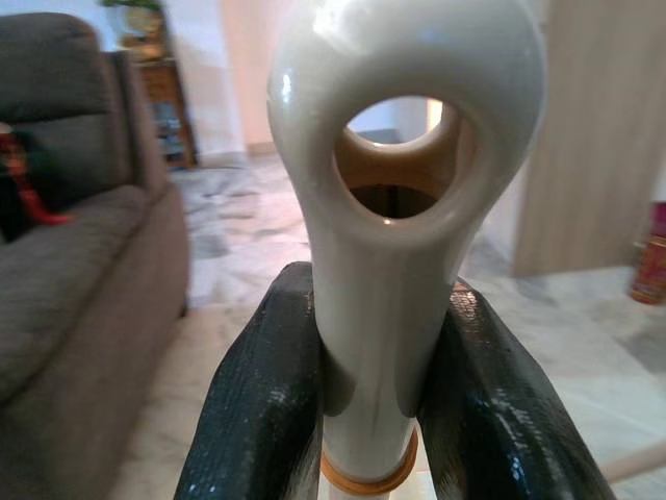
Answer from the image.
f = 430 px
- depth to the spot at column 117, row 301: 32.6 inches
- camera-nearest of the spot at column 15, row 179 and the spot at column 365, row 393: The spot at column 365, row 393
- the spot at column 72, row 46 distance from lens: 35.4 inches
- the spot at column 407, row 170 vs the spot at column 47, row 289 closest: The spot at column 407, row 170
- the spot at column 73, row 126 depth: 35.7 inches
- estimated 3D distance, the spot at column 365, row 393 to the spot at column 72, row 46: 43.2 inches
